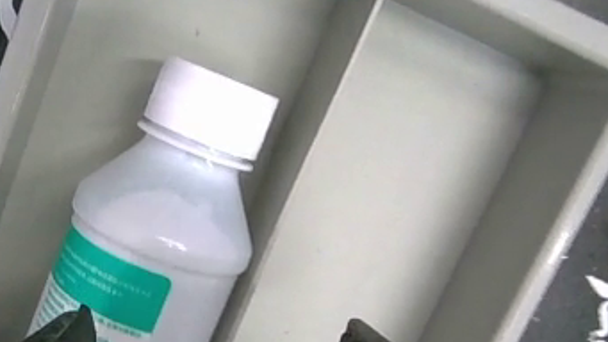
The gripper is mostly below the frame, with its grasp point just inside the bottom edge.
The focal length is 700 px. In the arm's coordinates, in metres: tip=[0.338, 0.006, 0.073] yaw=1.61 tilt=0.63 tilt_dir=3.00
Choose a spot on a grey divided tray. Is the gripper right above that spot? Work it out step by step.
Grey divided tray: at (457, 116)
Spot straight below the gripper: (205, 309)
Gap right in the image ≈ 0.075 m
Gap up in the image ≈ 0.041 m
Image right, in the arm's axes = (cos(yaw), sin(yaw)) = (cos(1.61), sin(1.61)) = (-0.039, 0.999)
Image up, in the arm's axes = (-sin(yaw), cos(yaw)) = (-0.999, -0.039)
Move = gap right × image right + gap up × image up = 0.075 × (-0.039, 0.999) + 0.041 × (-0.999, -0.039) = (-0.044, 0.073) m
New position = tip + move = (0.338, 0.006) + (-0.044, 0.073) = (0.294, 0.079) m
Distance to move = √((-0.044)² + 0.073²) = 0.085 m
Lined up (within 0.02 m)? 0.085 ≥ 0.02, so no
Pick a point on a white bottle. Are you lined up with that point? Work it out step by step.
White bottle: at (156, 250)
Spot straight below the gripper: (205, 309)
Gap right in the image ≈ -0.011 m
Gap up in the image ≈ 0.015 m
Image right, in the arm's axes = (cos(yaw), sin(yaw)) = (cos(1.61), sin(1.61)) = (-0.039, 0.999)
Image up, in the arm's axes = (-sin(yaw), cos(yaw)) = (-0.999, -0.039)
Move = gap right × image right + gap up × image up = -0.011 × (-0.039, 0.999) + 0.015 × (-0.999, -0.039) = (-0.015, -0.012) m
New position = tip + move = (0.338, 0.006) + (-0.015, -0.012) = (0.323, -0.006) m
Distance to move = √((-0.015)² + (-0.012)²) = 0.019 m
Lined up (within 0.02 m)? 0.019 < 0.02, so yes
